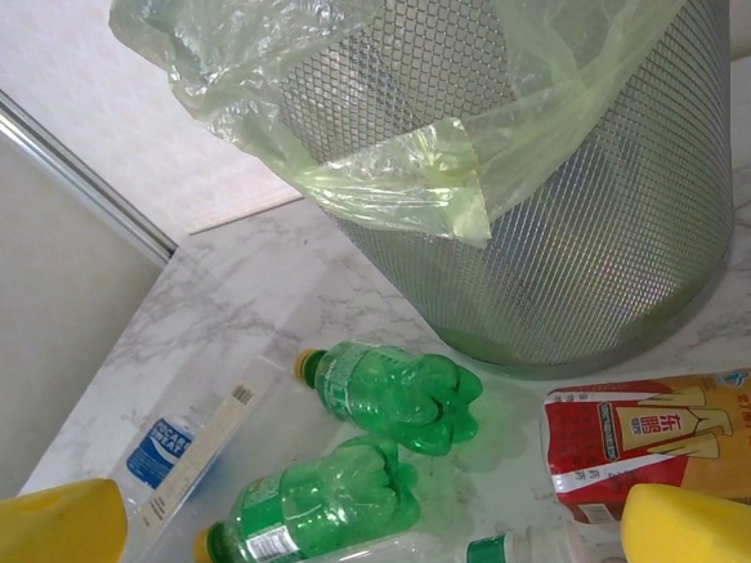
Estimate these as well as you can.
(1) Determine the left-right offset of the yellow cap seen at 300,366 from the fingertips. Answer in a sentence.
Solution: My estimate is 59 mm left.
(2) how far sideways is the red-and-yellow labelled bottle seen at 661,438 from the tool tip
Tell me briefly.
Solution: 120 mm right, approximately.
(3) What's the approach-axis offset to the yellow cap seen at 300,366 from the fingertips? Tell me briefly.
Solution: Still 281 mm.
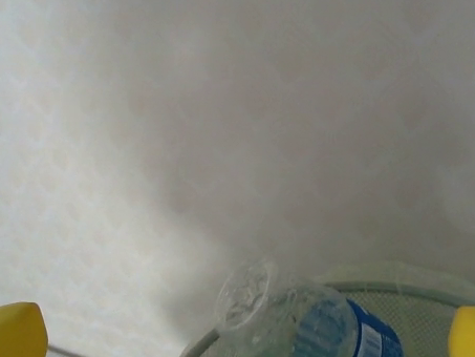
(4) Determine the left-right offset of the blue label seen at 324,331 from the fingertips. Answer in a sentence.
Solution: My estimate is 48 mm right.
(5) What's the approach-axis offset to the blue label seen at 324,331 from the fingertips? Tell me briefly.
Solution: Still 122 mm.
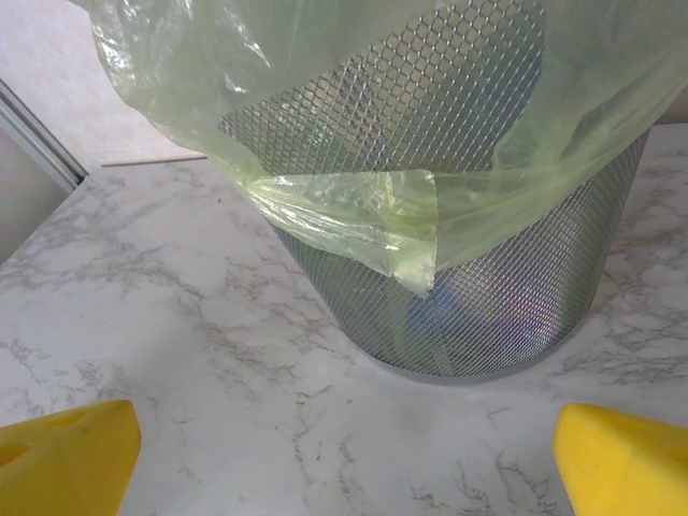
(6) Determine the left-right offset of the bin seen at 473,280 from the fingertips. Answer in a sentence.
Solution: My estimate is 57 mm right.
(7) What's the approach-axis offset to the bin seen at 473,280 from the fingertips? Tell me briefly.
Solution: Still 102 mm.
